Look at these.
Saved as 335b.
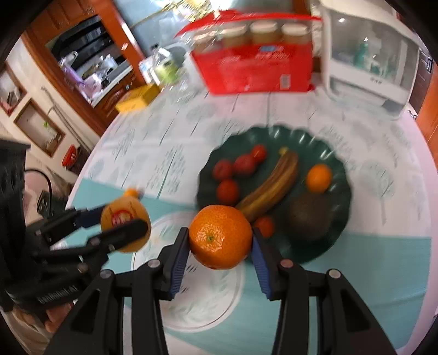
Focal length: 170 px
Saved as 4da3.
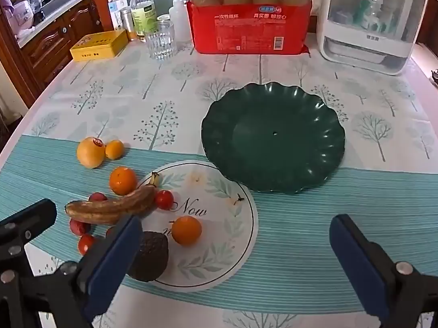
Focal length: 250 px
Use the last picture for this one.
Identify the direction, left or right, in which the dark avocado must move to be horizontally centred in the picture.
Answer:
right
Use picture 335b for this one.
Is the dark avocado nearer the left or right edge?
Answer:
right
